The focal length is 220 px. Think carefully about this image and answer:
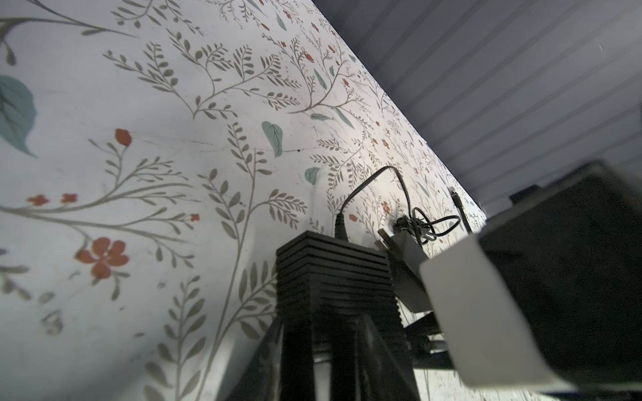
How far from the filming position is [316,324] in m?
0.091

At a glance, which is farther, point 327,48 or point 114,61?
point 327,48

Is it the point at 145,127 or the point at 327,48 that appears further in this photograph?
the point at 327,48

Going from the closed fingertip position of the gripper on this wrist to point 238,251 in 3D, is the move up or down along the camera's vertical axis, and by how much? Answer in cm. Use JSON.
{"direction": "up", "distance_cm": 2.7}

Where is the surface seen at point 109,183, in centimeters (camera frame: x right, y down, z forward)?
(-8.3, -0.6, 8.8)

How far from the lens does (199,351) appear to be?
0.083 metres

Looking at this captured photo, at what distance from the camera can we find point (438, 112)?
0.517m

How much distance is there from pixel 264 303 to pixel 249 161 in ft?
0.260

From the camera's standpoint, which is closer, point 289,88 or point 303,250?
point 303,250

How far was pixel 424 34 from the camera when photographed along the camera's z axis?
1.459 feet

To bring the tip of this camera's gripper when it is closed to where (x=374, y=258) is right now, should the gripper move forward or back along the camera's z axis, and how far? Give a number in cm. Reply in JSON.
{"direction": "forward", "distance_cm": 3.7}

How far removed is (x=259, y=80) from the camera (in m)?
0.190

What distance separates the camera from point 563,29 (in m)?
0.391

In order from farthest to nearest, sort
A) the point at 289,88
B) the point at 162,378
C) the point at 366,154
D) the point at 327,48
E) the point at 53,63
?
the point at 327,48
the point at 366,154
the point at 289,88
the point at 53,63
the point at 162,378

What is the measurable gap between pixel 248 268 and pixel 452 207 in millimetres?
413

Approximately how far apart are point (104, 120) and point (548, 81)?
2.155 feet

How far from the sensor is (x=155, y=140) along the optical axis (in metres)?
0.108

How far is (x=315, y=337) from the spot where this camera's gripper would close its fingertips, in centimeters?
0.6

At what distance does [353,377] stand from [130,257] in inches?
3.74

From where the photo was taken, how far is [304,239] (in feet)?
0.359

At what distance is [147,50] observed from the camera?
12.9 cm

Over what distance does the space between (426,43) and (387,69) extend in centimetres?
8.3

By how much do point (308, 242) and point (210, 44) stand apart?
6.35 inches

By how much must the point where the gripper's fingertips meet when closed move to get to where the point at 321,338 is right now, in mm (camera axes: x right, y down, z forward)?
(1, 0, -5)

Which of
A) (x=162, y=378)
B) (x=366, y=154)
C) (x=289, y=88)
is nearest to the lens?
(x=162, y=378)

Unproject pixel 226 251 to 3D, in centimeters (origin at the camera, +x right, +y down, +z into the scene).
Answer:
(-4.5, 2.2, 10.7)

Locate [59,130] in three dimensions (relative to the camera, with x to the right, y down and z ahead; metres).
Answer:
(-0.100, -0.025, 0.086)
